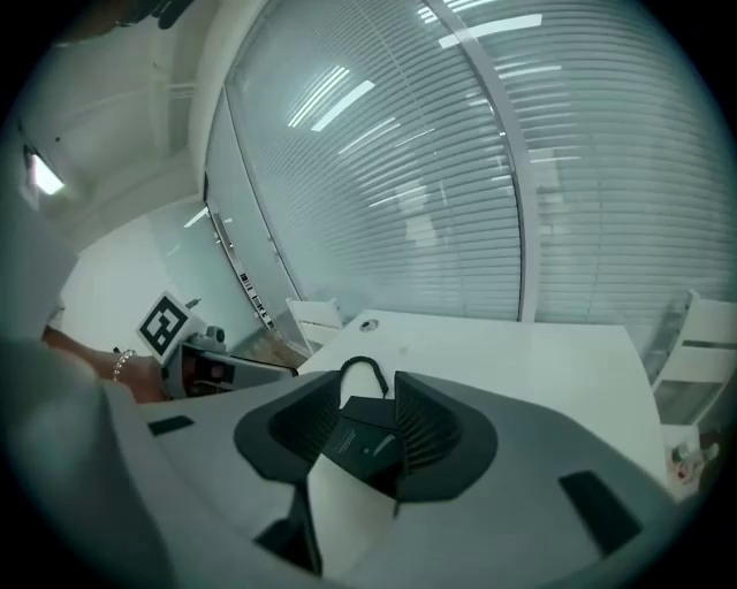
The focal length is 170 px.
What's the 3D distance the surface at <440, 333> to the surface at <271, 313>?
178.2 centimetres

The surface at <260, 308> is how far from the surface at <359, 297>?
260.4 centimetres

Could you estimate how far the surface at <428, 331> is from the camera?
44.5 centimetres

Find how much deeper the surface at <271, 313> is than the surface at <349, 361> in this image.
128.5 centimetres

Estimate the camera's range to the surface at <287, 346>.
210.0 centimetres

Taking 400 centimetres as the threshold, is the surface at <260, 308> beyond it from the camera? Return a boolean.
false

